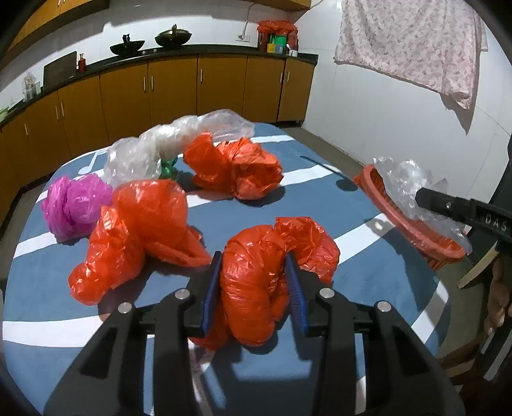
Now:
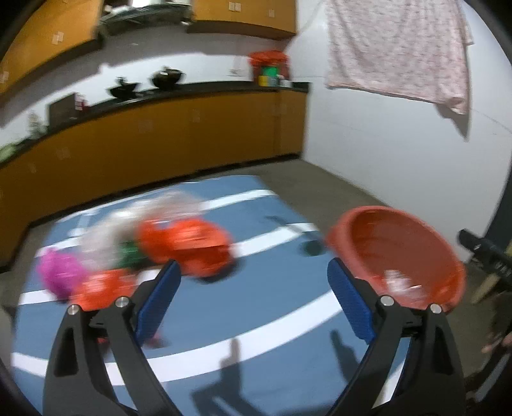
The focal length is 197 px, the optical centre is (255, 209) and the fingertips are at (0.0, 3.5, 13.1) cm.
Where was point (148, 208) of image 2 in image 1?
[193, 124]
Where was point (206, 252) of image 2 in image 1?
[262, 170]
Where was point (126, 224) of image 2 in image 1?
[169, 137]
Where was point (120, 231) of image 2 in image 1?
[161, 145]
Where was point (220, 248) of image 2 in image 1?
[277, 168]
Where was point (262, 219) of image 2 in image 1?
[296, 157]
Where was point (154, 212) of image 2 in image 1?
[200, 129]
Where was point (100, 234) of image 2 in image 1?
[138, 146]
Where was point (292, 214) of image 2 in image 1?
[319, 158]
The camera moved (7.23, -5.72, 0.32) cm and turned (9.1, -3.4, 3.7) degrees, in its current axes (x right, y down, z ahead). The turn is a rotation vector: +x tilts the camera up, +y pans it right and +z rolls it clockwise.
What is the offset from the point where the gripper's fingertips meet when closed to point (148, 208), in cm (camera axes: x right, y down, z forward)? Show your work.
Match in image 1: (193, 124)
Lens distortion: too large to triangulate
Depth by eye ≈ 21.4 cm
Right of the camera ≈ -12.9 cm
Down from the camera ≈ -0.1 cm
Offset = (right, down, depth) − fingertips = (-12.9, -0.1, 21.4) − (0.0, 3.5, 13.1) = (-12.9, -3.6, 8.3) cm
Between the fingers? no
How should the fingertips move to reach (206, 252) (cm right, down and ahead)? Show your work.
Match in image 1: (262, 170)
Lens distortion: small
Corrected for the turn = (262, 170) rotated by (-9.1, 3.4, -3.7) degrees = (272, 201)
Disparity in x = 272 − 206 = 66 px
Pixels from centre = 272 − 255 = 17 px
Depth = (focal length × move right − pixels from centre × move ahead) ÷ disparity = (197 × 7.23 − 17 × 0.32) ÷ 66 = (1424.31 − 5.44) ÷ 66 = 1418.87 ÷ 66 = 21.5 cm
Right of the camera ≈ -5.5 cm
Down from the camera ≈ 4.8 cm
Offset = (right, down, depth) − fingertips = (-5.5, 4.8, 21.5) − (0.0, 3.5, 13.1) = (-5.5, 1.3, 8.4) cm
Between the fingers? no
